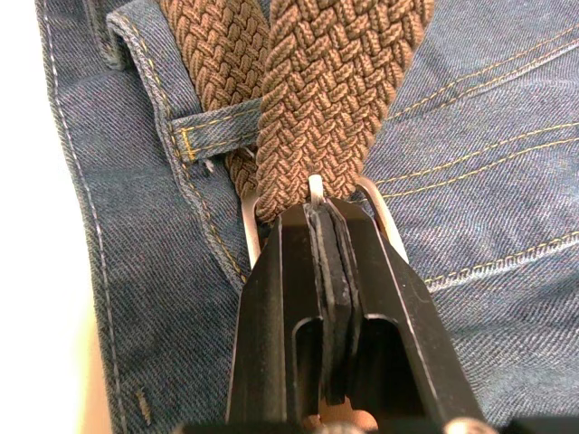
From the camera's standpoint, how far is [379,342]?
5.8 centimetres

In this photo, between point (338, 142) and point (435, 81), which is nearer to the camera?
point (338, 142)

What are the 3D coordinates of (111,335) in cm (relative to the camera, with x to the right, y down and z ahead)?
(-4.4, 3.0, 8.8)

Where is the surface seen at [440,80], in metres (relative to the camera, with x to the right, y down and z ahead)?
(0.054, -0.048, 0.127)

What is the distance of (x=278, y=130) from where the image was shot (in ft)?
0.26

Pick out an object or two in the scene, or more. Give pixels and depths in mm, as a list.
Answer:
- buckle (313, 194): 90 mm

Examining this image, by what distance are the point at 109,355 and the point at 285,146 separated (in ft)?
0.22

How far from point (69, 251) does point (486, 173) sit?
0.12 m

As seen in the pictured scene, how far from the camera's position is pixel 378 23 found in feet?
0.22

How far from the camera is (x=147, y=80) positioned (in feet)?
0.34

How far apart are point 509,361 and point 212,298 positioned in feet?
0.26

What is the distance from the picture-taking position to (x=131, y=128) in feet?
0.38

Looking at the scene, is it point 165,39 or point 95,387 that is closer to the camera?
point 95,387

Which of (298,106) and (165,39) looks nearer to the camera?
(298,106)

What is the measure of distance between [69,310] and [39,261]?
0.02m

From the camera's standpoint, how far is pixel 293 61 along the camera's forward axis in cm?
6.9

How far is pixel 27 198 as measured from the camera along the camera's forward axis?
3.91 inches

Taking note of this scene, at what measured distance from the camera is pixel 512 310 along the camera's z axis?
3.90 inches
